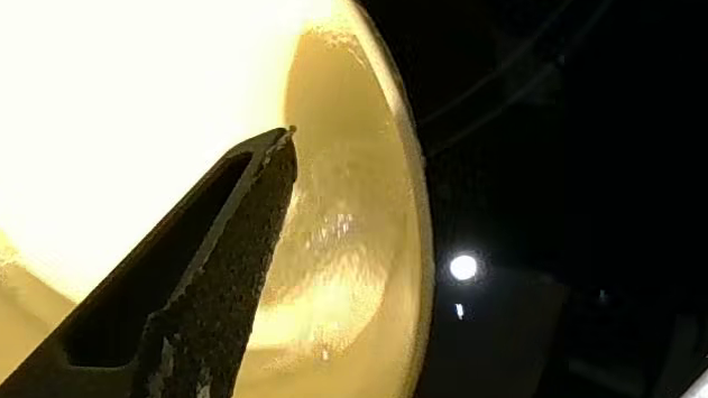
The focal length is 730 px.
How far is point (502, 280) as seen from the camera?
0.140 metres

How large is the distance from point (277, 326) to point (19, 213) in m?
0.062

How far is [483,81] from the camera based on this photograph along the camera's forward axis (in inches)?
5.23

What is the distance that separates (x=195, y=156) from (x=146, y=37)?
2.6 centimetres

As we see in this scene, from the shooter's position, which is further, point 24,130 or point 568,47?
point 24,130

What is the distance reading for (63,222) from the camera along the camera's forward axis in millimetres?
175

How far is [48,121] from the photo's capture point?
16.9 centimetres

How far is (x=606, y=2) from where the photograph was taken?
0.123m

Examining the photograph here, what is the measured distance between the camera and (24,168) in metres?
0.173

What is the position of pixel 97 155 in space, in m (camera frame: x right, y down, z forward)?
(-0.053, -0.009, 0.169)

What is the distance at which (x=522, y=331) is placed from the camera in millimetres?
141

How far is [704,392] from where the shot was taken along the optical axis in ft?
0.434

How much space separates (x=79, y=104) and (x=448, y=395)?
0.098 metres

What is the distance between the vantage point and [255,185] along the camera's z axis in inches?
4.20

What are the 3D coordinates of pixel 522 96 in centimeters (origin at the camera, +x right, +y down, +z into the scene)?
(3.1, -1.9, 13.1)

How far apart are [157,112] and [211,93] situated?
0.041ft

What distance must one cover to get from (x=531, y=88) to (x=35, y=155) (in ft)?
0.355

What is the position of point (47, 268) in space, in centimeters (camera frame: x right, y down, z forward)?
(-6.7, 1.6, 17.8)
